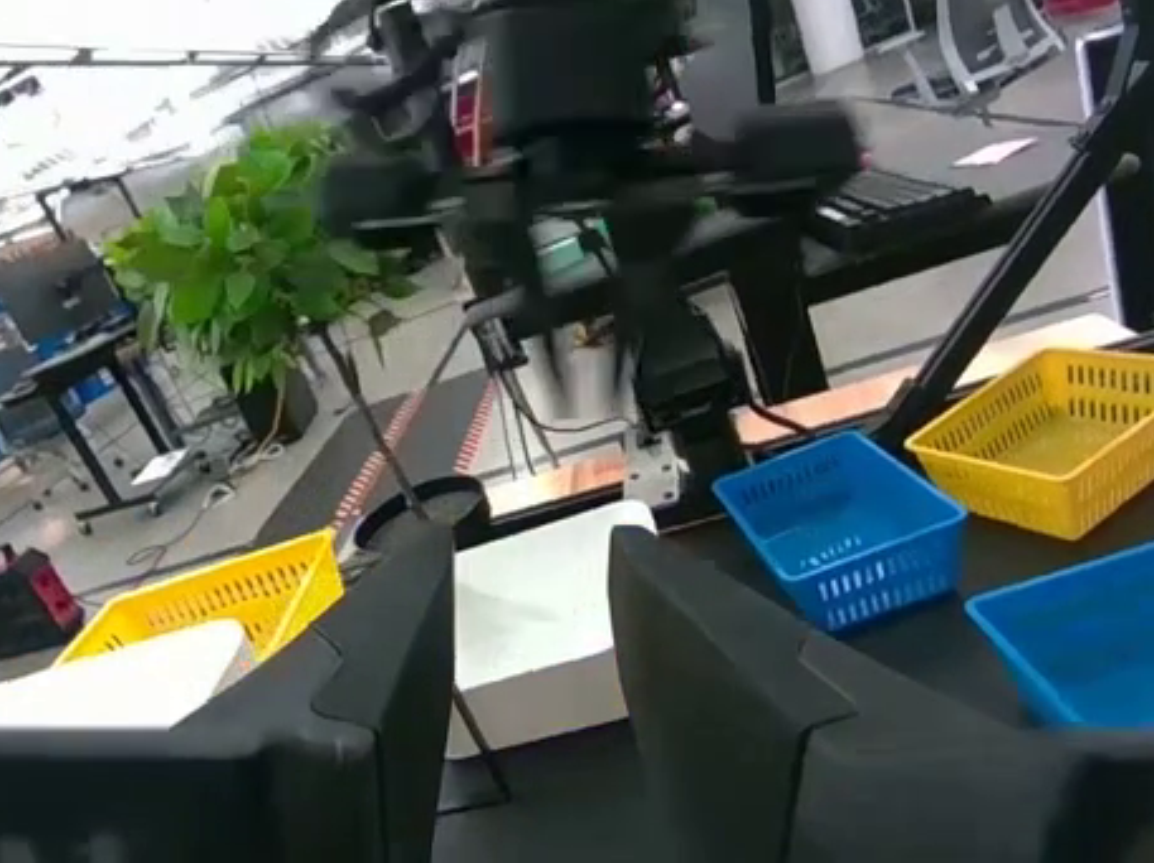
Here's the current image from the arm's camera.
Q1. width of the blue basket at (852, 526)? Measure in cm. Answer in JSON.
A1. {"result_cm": 12.5}

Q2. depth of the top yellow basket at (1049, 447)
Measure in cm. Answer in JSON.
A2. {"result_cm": 56.8}

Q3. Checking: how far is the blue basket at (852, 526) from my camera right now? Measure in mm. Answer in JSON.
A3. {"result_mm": 584}

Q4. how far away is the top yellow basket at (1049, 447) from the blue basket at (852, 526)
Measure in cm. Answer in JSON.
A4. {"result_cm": 14.4}

